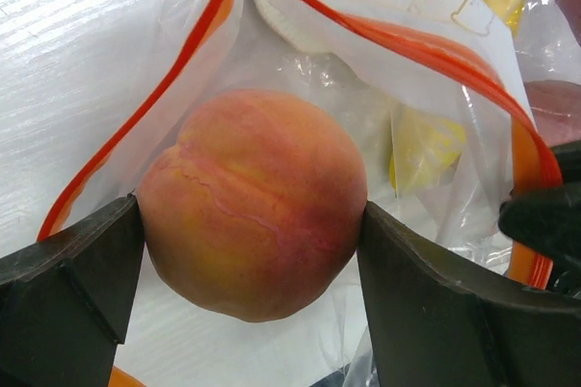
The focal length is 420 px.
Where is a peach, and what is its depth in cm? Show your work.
Pixel: (252, 192)
Endpoints: (183, 297), (327, 115)
Span in pixels = √((327 − 183)² + (297 − 115)²) = 232 px
True span ≈ 7.2 cm
Distance from the camera = focal length × true span / span in pixels = 420 × 7.2 / 232 = 13.0 cm
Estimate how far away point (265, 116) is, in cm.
12.5
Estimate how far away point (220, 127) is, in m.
0.126
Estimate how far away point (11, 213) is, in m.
0.164
